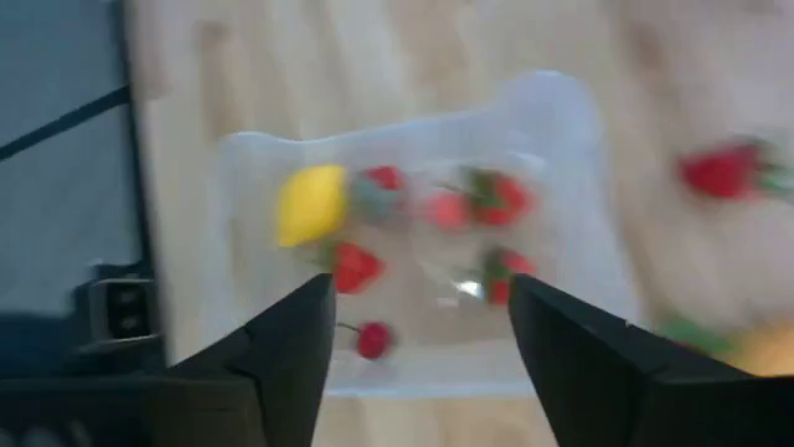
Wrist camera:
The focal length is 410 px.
**Question:** Would the centre of the photo get closer to the red strawberry at pixel [717, 173] if the red strawberry at pixel [717, 173] were nudged slightly rightward?
**Answer:** no

**Question:** Reading this image like a line of English text, which would you reach first, the red cherry at pixel [374, 343] or the red strawberry at pixel [717, 173]?
**Answer:** the red cherry

**Question:** Tearing strips off a print of this image starting at its bottom, which of the red cherry at pixel [374, 343] or the red strawberry at pixel [717, 173] is torn away first?
**Answer:** the red cherry

